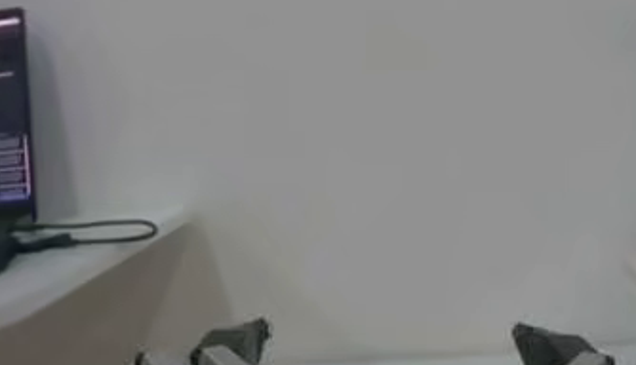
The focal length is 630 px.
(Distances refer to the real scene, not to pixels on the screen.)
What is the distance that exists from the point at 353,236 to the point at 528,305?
209 mm

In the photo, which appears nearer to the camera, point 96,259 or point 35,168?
point 96,259

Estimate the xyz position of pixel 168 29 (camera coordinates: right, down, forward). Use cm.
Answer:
(-16.8, -17.4, 73.1)

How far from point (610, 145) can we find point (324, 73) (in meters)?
0.32

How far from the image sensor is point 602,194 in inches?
25.75

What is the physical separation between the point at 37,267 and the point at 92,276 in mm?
49

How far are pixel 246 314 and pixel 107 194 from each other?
0.22 metres

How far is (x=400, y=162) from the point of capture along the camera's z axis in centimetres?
69.2

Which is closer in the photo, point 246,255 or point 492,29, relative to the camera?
point 492,29

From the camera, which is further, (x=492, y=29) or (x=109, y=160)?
(x=109, y=160)

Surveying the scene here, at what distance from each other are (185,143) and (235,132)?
0.200 feet

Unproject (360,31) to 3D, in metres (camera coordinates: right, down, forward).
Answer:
(0.048, -0.165, 0.688)

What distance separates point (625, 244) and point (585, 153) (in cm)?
10.8

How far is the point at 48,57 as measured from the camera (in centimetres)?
76.4

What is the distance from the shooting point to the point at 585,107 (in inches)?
25.59

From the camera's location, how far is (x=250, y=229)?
2.401ft

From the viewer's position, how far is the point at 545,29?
2.136 ft

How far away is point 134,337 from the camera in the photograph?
0.77 meters

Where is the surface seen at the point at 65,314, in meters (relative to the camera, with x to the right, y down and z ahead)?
(-0.304, 0.161, 0.784)

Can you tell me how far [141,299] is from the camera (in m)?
0.77

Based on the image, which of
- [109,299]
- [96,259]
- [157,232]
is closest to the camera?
[96,259]

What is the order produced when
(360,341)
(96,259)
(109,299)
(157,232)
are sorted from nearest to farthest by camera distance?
(96,259) < (157,232) < (360,341) < (109,299)

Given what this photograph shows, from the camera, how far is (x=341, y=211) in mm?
709
